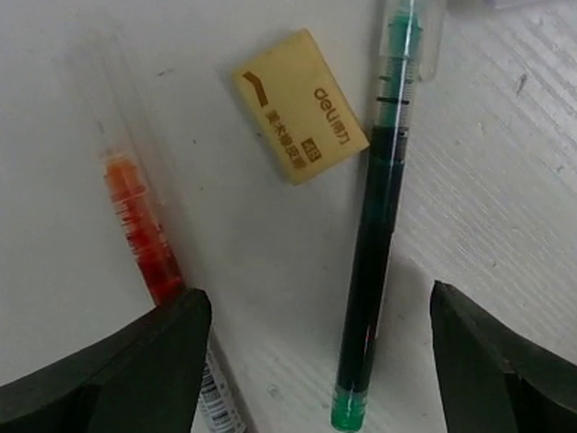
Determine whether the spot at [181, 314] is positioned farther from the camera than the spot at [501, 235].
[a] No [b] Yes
a
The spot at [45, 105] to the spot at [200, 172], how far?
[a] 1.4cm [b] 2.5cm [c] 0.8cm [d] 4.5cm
d
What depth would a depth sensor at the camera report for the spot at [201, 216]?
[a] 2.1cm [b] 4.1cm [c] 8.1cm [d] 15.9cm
d
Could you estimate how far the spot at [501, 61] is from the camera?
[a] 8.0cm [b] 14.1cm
b
